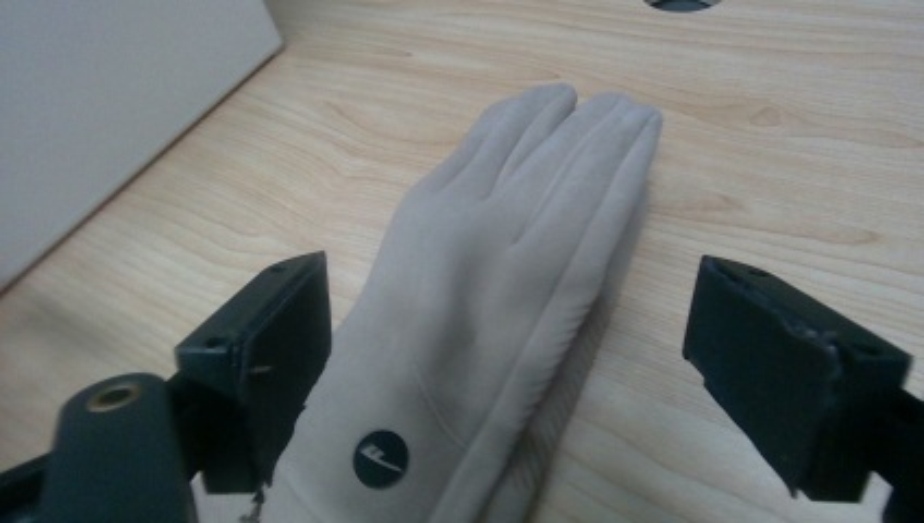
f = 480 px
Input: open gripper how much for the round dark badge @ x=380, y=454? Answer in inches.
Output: Looks like 0.6in.
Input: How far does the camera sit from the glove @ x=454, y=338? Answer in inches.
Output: About 6.4in.
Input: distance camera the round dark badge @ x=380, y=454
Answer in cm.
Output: Its depth is about 14.2cm.
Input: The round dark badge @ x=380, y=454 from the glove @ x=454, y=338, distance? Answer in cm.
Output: Around 4.3cm, point to point.
